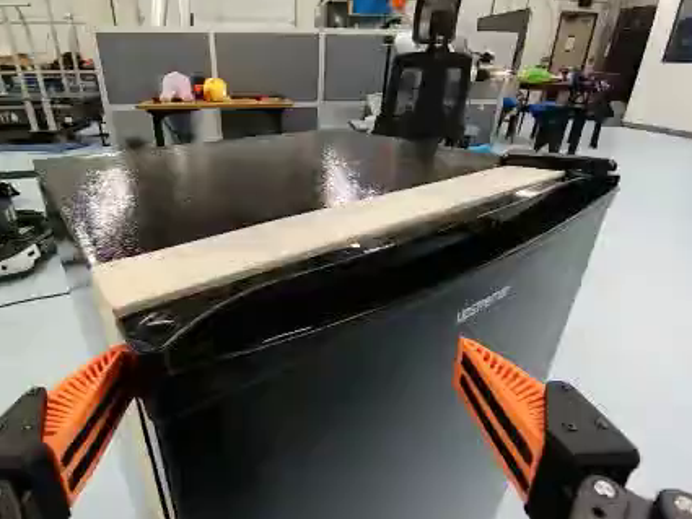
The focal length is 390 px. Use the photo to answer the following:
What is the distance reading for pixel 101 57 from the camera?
246.7 centimetres

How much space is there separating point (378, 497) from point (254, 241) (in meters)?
0.22

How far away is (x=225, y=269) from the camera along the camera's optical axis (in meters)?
0.18

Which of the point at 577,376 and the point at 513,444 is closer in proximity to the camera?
the point at 513,444

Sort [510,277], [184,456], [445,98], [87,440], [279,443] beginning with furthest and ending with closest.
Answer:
[445,98] > [510,277] > [279,443] > [184,456] > [87,440]

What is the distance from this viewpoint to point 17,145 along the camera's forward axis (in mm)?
4392

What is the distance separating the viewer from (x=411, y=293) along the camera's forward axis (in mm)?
225

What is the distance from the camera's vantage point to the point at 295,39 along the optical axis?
9.554 ft

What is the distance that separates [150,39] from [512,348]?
3.04m

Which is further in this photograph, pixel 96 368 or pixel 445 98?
pixel 445 98

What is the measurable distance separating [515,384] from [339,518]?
188 mm

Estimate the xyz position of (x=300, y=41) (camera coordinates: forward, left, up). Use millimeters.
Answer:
(2934, 351, 1652)

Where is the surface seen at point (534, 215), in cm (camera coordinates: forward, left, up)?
(32.2, -14.5, 3.4)

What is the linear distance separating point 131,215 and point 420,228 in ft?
0.65

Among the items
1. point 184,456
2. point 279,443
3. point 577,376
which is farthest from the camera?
point 577,376

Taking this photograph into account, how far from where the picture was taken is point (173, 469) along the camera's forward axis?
15.3 centimetres

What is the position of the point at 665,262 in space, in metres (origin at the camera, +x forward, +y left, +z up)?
(2.231, -1.653, -0.019)

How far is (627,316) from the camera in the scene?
1701mm

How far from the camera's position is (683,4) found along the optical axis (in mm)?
6213

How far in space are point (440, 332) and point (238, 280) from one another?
0.468 feet

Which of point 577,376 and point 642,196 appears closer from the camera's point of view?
point 577,376

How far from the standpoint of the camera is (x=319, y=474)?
229 millimetres

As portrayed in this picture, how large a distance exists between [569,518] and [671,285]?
237.4 cm
